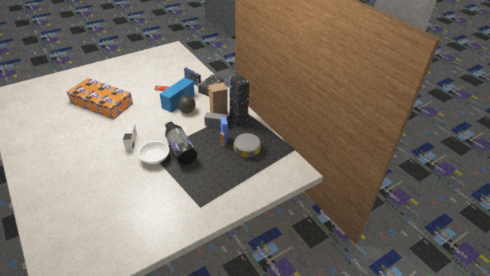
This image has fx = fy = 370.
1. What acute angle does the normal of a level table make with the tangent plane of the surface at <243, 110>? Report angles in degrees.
0
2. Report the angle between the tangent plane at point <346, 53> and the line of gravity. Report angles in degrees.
0
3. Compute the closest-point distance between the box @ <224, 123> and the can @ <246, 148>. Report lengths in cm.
3
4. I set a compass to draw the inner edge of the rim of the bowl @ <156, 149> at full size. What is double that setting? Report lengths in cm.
9
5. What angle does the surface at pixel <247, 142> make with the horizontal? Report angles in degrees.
0
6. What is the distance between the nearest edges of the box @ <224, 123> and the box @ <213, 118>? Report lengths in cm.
4
